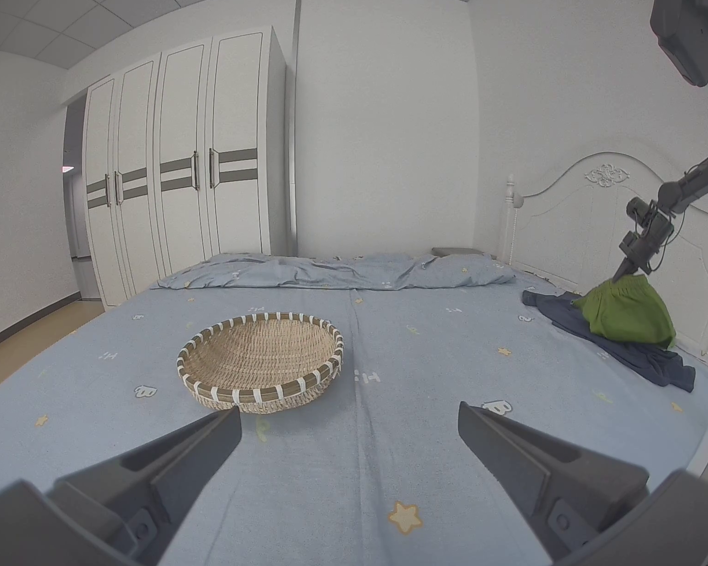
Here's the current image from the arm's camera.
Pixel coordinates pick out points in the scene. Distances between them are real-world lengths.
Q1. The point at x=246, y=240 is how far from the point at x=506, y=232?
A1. Approximately 1683 millimeters.

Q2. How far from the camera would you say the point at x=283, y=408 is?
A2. Approximately 277 millimeters.

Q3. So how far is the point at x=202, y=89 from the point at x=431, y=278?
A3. Approximately 1703 millimeters.

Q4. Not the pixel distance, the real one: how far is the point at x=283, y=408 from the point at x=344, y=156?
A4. Approximately 1870 millimeters.

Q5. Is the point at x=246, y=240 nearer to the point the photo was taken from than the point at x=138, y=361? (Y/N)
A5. N.

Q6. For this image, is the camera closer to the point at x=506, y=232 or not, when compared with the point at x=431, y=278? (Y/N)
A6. N.

